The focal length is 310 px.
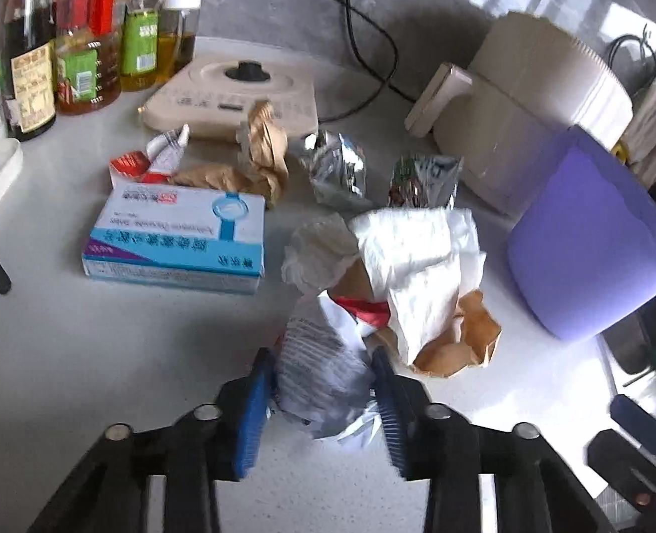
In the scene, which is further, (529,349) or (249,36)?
(249,36)

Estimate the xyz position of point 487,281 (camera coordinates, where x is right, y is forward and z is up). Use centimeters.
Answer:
(14.7, 25.6, -1.2)

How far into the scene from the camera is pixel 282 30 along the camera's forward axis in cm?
34.3

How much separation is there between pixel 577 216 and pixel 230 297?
0.890ft

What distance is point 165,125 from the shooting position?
219mm

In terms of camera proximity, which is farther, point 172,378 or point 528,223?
point 528,223

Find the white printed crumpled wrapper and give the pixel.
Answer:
(321,368)

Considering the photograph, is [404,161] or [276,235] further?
[404,161]

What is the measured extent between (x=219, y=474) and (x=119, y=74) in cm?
39.7

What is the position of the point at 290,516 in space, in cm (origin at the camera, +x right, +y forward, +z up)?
(-1.7, 10.6, -11.5)

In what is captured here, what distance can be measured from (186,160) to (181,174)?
1.34 inches

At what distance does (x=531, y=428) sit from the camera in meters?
0.06

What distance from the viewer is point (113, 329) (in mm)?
131

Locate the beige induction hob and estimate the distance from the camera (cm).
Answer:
(231, 94), 27.0 cm

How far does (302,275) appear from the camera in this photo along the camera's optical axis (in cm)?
17.2

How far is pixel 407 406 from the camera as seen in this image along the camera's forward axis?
0.08m

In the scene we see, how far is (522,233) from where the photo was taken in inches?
10.42

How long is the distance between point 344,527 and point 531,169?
0.37m

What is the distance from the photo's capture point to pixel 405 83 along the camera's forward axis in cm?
42.2
